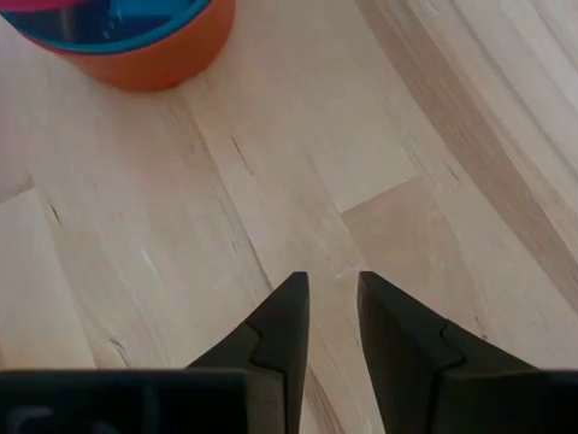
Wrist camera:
the spot at <459, 308> observed depth (centimetres) = 18.3
the spot at <237, 263> depth (centimetres) = 19.3
measured depth of the orange bowl located at <149, 54> (centimetres) = 18.3
